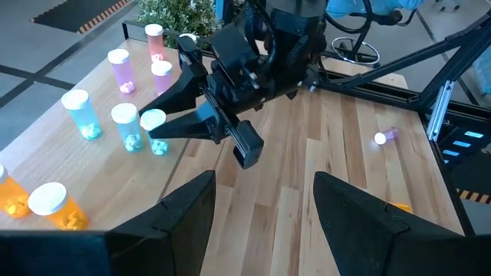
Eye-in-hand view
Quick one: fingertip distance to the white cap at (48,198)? Distance is 20 cm.
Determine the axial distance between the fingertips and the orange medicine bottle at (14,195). About 10 cm along the axis.
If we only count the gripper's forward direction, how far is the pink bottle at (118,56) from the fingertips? Around 26 cm forward.
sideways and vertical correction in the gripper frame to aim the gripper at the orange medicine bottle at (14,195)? It's 23 cm left and 7 cm down.
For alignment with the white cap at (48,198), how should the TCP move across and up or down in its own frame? It's 17 cm left and 6 cm down.
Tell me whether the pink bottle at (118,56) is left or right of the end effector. Left!
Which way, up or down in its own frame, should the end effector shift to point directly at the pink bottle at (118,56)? It's up in the gripper's frame.
